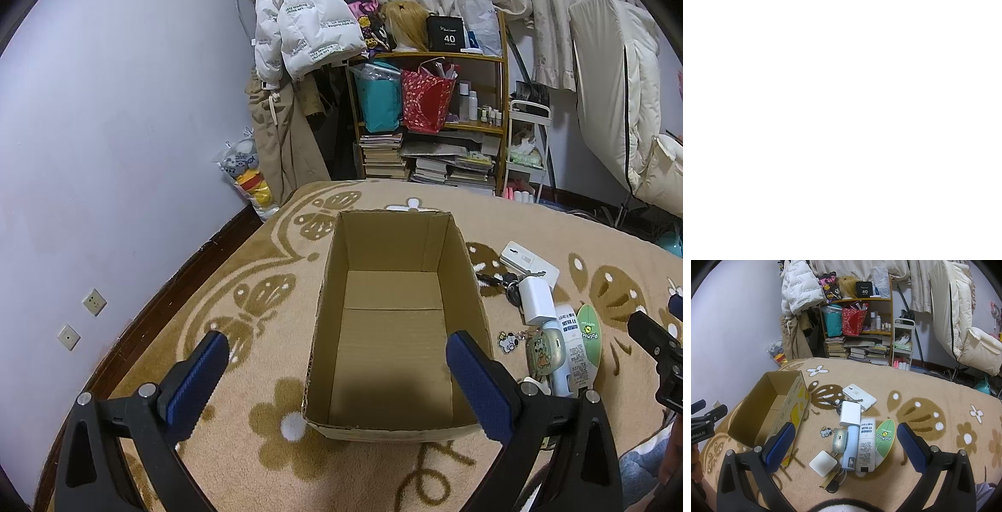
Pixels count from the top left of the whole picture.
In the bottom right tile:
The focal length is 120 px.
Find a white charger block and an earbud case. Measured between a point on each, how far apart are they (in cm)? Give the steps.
White charger block: at (850, 413), depth ≈ 29.8 cm
Earbud case: at (839, 440), depth ≈ 22.8 cm
Gap in the image plane ≈ 5.0 cm
Depth gap = 29.8 - 22.8 = 7.0 cm
Total distance = √(gap in the image plane² + depth gap²) = √(5.0² + 7.0²) = 8.6 cm
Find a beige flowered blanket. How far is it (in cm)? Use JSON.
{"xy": [931, 436], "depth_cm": 23.4}
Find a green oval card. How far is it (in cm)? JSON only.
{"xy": [884, 439], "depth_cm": 25.5}
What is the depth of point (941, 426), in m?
0.244
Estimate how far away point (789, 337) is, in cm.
104.7
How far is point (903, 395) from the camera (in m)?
0.360
